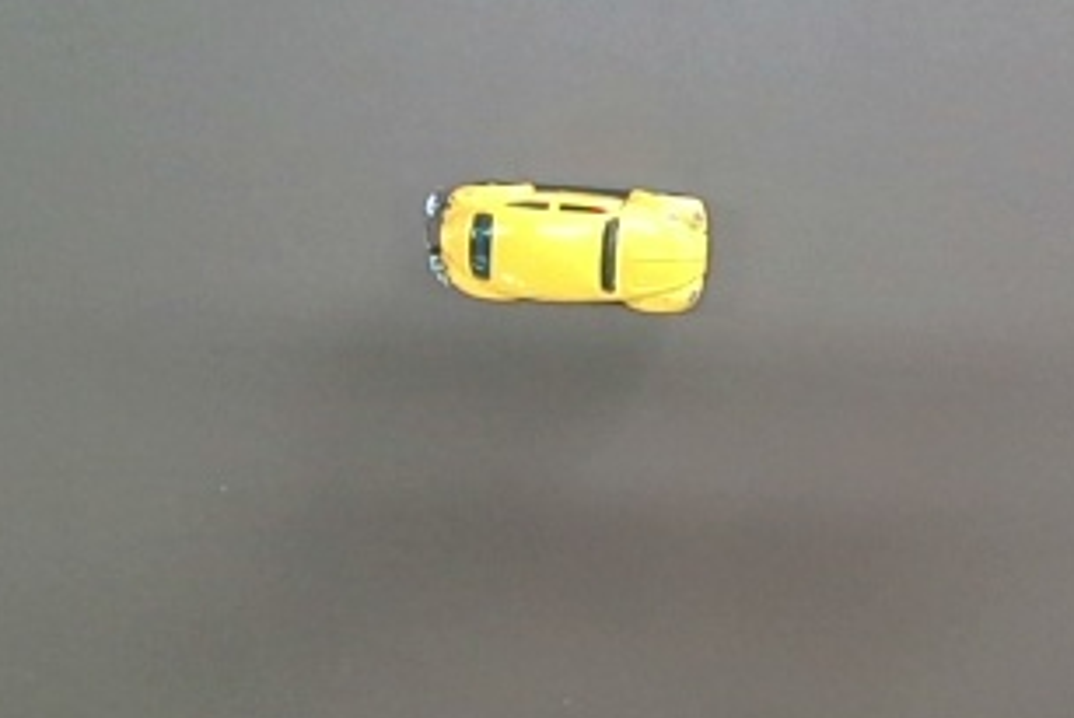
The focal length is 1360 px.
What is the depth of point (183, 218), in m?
0.56
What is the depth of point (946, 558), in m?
0.58
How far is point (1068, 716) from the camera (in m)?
0.59
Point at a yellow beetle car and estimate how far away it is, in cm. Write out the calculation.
Location: (568, 243)
Opposite edges: (429, 233), (705, 256)
Span in the image = sqrt((705 - 429)^2 + (256 - 233)^2) = 277 px
Real span ≈ 11.0 cm
Depth = focal length * real span / span in the image = 1360 * 11.0 / 277 = 54.0 cm
